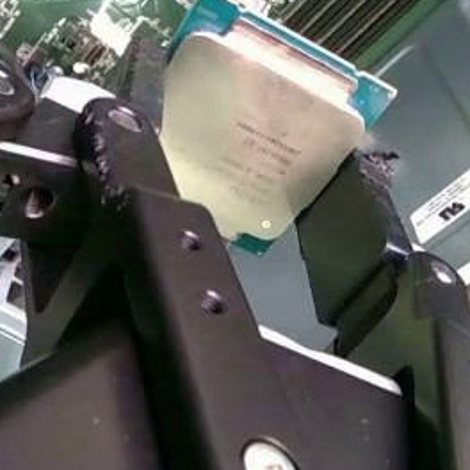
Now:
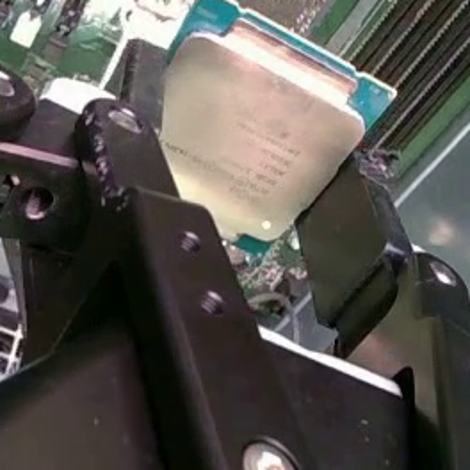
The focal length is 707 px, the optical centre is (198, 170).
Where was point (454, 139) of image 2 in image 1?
[386, 65]
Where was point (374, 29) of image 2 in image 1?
out of view
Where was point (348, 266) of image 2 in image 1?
on the gripper
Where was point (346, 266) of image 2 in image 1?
on the gripper
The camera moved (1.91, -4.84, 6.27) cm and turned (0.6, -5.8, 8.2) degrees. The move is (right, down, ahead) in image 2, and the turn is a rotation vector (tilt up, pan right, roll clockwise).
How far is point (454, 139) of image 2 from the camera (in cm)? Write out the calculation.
Match in image 1: (386, 65)
Lens distortion: small
With the camera's turn undone = (386, 65) rotated by (-0.6, 5.8, -8.2) degrees = (447, 38)
Disparity in y = 38 − 139 = -101 px
Pixels from centre = 38 − 170 = -132 px
Depth = (focal length × move down − pixels from centre × move ahead) ÷ disparity = (707 × (-4.84) − (-132) × 6.27) ÷ (-101) = (-3421.88 − (-827.64)) ÷ (-101) = -2594.24 ÷ (-101) = 25.7 cm
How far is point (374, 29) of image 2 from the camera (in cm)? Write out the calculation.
Match in image 1: out of view, so can't triangulate
Estimated depth ≈ 23.6 cm
